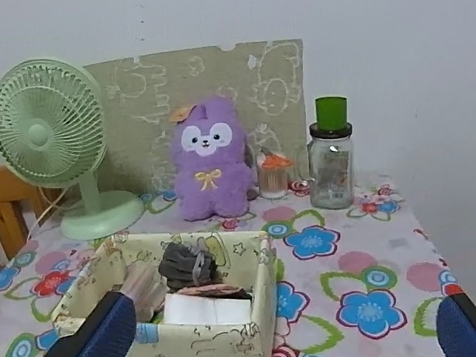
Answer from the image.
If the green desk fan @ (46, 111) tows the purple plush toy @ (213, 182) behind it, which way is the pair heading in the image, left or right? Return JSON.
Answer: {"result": "left"}
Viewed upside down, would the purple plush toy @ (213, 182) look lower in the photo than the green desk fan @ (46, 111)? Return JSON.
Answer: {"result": "no"}
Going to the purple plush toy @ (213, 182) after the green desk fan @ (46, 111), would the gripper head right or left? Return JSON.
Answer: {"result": "right"}
